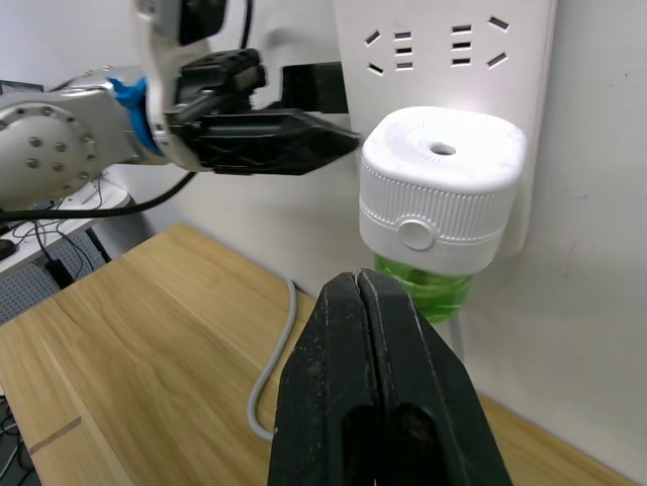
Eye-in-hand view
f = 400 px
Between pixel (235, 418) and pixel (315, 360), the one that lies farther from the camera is pixel (235, 418).
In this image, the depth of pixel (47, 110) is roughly 7.8 inches.
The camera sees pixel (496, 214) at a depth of 5.1 inches.
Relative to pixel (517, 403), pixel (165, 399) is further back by 2.2 inches.
